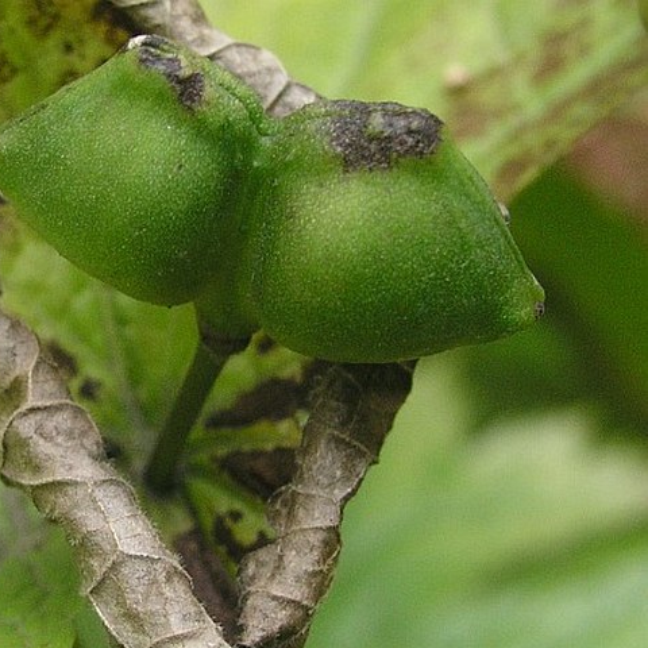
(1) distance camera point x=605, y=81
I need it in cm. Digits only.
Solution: 15.2
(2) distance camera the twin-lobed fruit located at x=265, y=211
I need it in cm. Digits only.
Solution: 11.3
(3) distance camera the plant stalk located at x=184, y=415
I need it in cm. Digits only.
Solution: 13.5
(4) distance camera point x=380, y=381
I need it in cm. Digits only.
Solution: 12.6
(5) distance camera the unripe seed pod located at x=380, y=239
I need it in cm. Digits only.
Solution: 11.0
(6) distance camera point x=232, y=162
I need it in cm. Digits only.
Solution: 11.3
